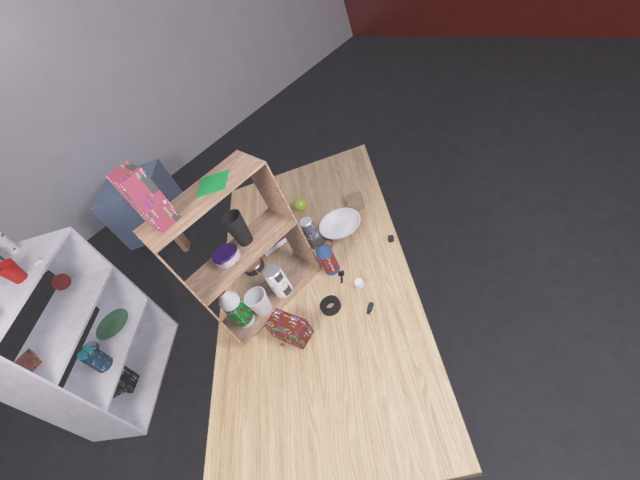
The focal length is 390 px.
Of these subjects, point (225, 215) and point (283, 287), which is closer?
point (225, 215)

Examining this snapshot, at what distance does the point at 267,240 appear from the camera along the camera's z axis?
125.2 cm

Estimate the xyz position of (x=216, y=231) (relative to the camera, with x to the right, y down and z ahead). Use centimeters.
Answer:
(-75.9, -6.2, 285.8)

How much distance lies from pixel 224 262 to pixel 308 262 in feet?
1.22

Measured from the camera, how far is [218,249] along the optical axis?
1247 millimetres

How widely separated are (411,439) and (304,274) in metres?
0.66

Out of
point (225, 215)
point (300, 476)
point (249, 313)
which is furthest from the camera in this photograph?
point (249, 313)

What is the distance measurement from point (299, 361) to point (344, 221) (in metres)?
0.60

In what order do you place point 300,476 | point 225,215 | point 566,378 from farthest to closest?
1. point 566,378
2. point 225,215
3. point 300,476

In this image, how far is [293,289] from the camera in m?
1.41

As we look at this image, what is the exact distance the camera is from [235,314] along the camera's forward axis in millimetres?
1295

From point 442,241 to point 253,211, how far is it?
103.1 cm

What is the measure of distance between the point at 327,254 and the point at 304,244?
95 mm

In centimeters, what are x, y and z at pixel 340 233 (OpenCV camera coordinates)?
(8.0, -2.7, 152.6)

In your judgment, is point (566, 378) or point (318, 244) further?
point (566, 378)

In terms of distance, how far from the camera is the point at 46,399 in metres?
1.60

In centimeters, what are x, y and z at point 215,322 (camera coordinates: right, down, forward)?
(-60.6, 47.6, 226.2)

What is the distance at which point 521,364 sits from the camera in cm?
156.7

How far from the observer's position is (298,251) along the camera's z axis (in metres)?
1.48

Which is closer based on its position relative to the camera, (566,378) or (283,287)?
(283,287)

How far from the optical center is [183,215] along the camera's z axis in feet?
3.44

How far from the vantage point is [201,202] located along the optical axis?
1.07 m

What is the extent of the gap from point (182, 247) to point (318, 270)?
1.66m
